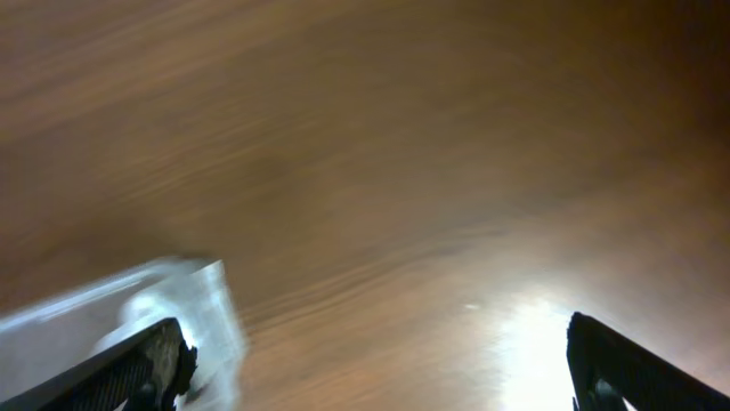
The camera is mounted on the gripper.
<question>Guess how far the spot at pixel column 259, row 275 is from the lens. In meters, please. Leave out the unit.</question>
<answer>0.374</answer>
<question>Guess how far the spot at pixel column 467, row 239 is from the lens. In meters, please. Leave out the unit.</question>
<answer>0.389</answer>
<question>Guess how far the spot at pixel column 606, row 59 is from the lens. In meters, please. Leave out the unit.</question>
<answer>0.398</answer>
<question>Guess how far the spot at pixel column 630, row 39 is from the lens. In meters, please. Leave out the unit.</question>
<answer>0.400</answer>
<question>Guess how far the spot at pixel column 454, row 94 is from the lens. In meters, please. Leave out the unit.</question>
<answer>0.386</answer>
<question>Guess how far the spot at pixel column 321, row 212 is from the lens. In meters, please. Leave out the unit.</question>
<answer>0.377</answer>
